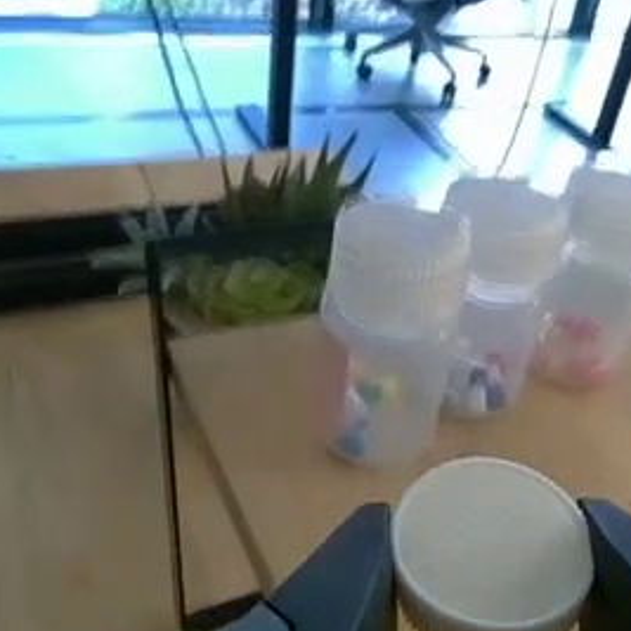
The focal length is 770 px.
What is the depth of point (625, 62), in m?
2.935
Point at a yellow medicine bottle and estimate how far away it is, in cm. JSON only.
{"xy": [473, 615], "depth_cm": 8.5}
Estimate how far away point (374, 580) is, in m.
0.080
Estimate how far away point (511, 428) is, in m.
0.222
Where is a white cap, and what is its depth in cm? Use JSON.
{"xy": [478, 544], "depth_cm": 9.2}
